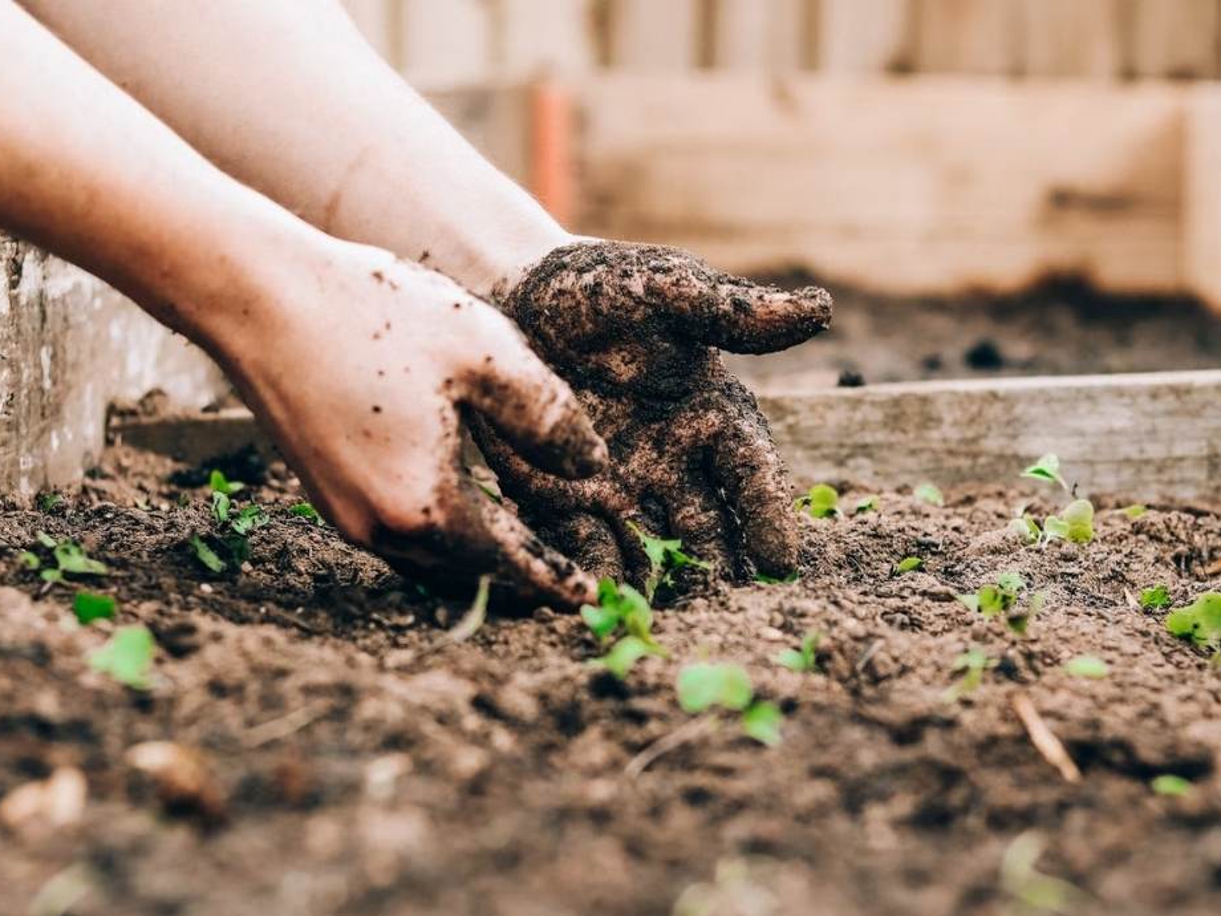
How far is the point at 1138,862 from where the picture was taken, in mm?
771 millimeters
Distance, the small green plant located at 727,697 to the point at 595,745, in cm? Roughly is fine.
5 centimeters
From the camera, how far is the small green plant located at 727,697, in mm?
841 millimeters
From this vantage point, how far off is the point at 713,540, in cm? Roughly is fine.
104 centimeters
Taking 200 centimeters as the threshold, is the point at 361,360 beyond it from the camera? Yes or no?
no
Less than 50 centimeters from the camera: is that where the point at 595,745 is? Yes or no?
no
